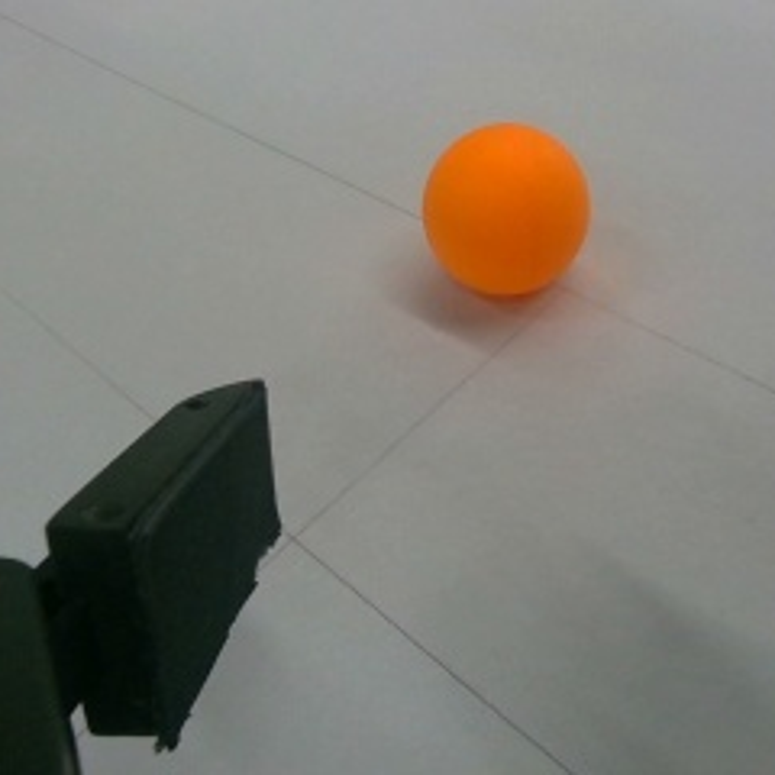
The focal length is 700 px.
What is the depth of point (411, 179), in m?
0.218
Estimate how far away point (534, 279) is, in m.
0.163
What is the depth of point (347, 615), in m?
0.126
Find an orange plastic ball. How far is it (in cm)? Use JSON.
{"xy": [505, 198], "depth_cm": 15.3}
